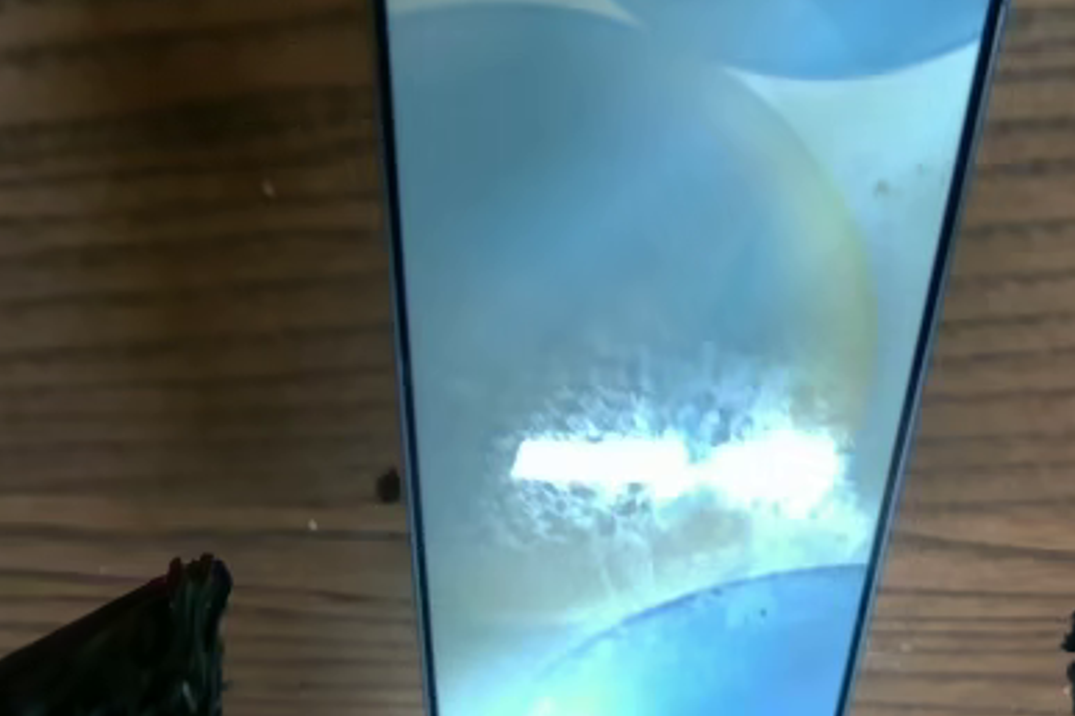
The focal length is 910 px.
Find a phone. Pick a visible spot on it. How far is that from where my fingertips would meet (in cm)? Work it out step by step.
Where the fingertips would meet: at (649, 628), depth ≈ 9.5 cm
Phone: at (656, 714), depth ≈ 15.9 cm
Forward = object depth - fingertip depth = 15.9 - 9.5 = 6.4 cm
Right of the fingertips ≈ 0.1 cm
Down from the fingertips ≈ 3.8 cm
Straight-line distance = sqrt(forward^2 + right^2 + down^2) = sqrt(6.4^2 + 0.1^2 + 3.8^2) = 7.4 cm
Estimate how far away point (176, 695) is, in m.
0.093
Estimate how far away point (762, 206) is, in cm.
11.6
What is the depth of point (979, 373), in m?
0.141
